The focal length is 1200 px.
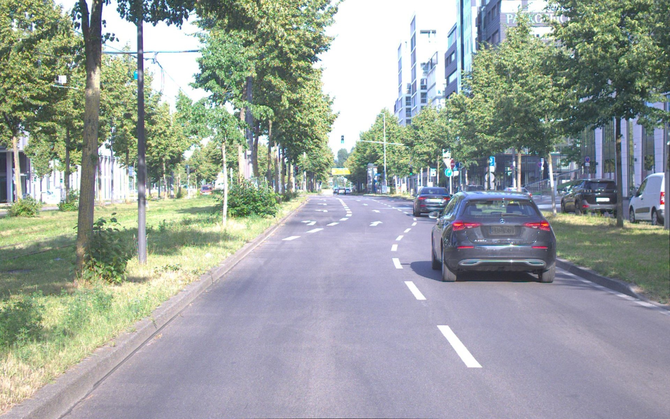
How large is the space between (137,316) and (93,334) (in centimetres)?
141

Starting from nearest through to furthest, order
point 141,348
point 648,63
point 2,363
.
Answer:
point 2,363
point 141,348
point 648,63

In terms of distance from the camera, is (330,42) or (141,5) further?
(330,42)

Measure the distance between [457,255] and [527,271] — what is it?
1116 mm

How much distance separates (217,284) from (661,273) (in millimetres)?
6734

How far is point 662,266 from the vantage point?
1962cm

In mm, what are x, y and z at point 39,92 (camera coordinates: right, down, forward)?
(-13105, -5023, 53483)

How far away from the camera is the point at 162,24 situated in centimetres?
1721

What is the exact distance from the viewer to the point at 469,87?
65.6 metres

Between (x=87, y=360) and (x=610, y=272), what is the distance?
37.6ft

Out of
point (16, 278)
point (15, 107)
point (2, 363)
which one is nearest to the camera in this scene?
point (2, 363)

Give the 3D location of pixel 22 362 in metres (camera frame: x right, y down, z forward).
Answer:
(-2.28, 1.15, 8.79)

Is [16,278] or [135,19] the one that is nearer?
[135,19]

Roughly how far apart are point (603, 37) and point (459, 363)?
25680 millimetres

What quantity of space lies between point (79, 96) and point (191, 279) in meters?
40.9

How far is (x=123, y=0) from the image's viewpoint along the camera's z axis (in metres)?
16.6

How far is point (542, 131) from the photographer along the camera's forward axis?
45571mm

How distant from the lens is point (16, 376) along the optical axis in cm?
835

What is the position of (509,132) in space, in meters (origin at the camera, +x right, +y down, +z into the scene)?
(7.93, -3.26, 53.61)

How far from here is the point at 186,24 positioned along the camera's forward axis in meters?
17.2

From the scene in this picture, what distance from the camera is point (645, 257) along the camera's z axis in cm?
2166

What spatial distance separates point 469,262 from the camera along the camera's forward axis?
17800mm

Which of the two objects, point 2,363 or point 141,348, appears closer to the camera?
point 2,363
